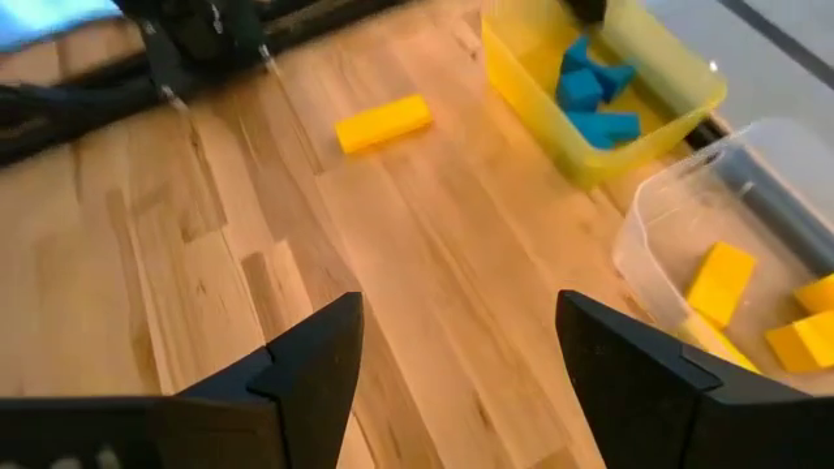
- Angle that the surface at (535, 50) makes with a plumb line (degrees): 88°
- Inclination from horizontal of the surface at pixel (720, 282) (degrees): 3°
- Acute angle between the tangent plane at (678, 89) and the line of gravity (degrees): 5°
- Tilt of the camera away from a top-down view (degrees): 26°
